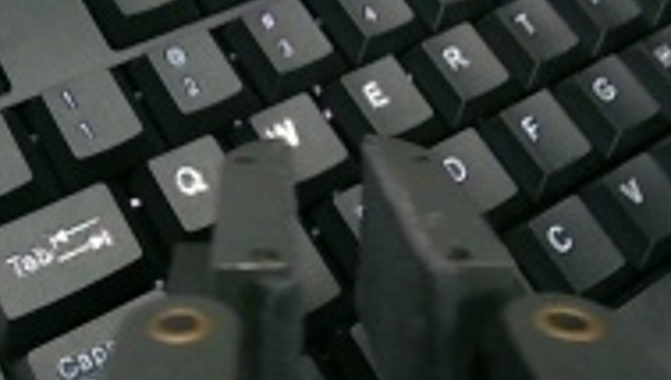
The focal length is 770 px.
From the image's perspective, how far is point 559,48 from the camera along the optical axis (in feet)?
0.50

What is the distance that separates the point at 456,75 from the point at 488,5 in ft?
0.08

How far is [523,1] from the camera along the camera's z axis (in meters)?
0.16

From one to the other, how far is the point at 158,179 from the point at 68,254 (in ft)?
0.06

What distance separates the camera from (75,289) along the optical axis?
4.35 inches

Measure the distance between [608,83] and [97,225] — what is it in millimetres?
99

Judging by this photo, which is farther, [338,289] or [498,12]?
[498,12]

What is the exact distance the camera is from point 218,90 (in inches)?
5.10

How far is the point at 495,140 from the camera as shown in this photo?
14.4cm

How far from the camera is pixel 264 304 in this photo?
2.88 inches

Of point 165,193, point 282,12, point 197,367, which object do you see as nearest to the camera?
point 197,367

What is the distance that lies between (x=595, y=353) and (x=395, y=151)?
0.127 feet

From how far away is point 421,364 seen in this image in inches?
3.10

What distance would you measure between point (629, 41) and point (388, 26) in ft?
0.18

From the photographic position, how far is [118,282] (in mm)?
115

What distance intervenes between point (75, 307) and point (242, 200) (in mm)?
41

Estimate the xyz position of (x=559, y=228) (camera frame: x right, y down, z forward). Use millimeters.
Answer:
(38, 6, 137)

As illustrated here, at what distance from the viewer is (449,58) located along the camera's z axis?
0.14m

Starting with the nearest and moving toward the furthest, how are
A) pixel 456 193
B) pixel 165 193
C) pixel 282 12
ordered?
pixel 456 193, pixel 165 193, pixel 282 12

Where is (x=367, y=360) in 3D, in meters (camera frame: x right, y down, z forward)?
(0.004, 0.022, 0.101)

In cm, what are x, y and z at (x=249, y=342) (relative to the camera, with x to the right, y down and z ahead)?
(-0.8, 1.4, 7.3)

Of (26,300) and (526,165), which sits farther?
(526,165)

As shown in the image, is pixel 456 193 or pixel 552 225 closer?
pixel 456 193
